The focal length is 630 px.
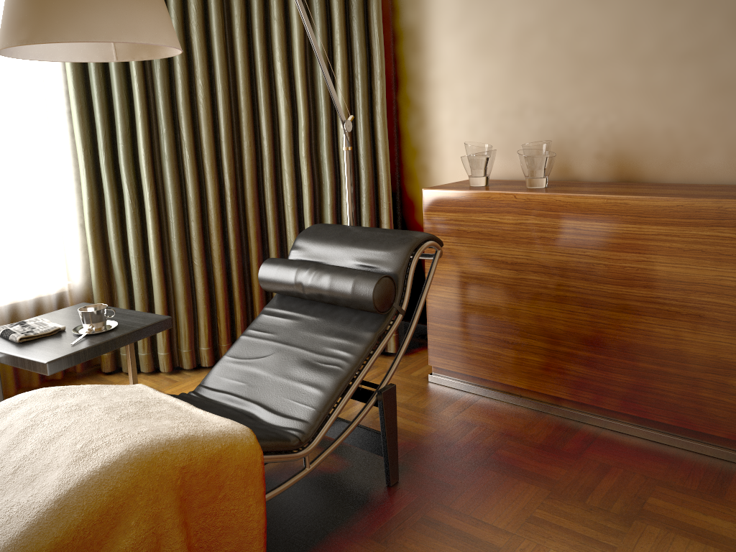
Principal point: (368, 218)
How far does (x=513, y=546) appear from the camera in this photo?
70.2 inches

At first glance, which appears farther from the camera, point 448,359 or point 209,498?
point 448,359

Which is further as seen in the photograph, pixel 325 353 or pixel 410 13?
pixel 410 13

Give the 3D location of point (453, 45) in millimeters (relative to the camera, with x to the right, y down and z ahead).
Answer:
(416, -838, 3072)

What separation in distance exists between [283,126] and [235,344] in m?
1.24

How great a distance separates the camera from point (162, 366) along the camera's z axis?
3.14 metres

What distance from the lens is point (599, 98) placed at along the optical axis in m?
2.67

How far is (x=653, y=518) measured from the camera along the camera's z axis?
6.15 feet

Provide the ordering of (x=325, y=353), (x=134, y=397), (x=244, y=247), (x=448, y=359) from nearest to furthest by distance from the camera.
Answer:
(x=134, y=397) < (x=325, y=353) < (x=448, y=359) < (x=244, y=247)

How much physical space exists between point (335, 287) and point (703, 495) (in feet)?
4.34

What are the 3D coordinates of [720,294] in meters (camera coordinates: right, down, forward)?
(1.16, 0.25, 2.08)

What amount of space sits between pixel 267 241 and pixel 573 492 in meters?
1.89

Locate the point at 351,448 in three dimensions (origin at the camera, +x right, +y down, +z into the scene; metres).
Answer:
(-0.06, 0.85, 2.37)

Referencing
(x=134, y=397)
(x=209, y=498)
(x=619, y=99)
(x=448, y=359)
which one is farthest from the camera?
(x=448, y=359)

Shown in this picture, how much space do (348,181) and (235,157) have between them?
0.78 meters

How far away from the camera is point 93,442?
1.44 meters

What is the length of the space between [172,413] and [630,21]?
2.22 metres

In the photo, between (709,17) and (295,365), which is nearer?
(295,365)

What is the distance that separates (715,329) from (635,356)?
294 millimetres

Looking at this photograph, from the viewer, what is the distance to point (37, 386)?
2993mm

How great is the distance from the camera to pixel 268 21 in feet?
10.2

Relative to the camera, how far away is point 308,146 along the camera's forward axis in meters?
3.13

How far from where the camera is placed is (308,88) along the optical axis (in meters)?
3.16
